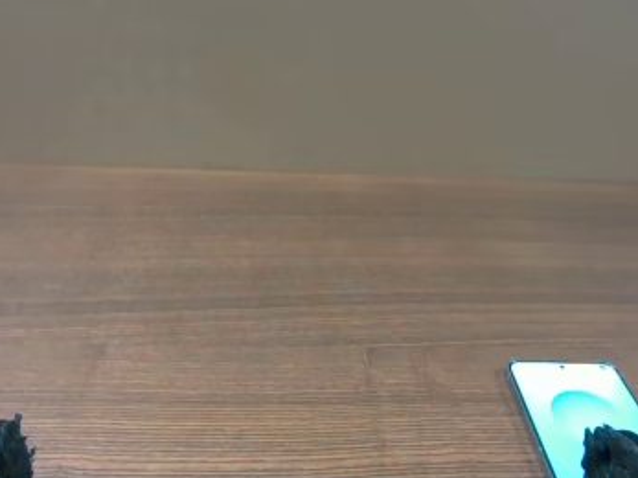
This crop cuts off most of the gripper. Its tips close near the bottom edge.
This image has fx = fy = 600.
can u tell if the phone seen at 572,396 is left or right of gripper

right

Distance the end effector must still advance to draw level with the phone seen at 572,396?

8.2 inches

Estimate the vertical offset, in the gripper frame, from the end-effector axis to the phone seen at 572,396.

6.5 inches down

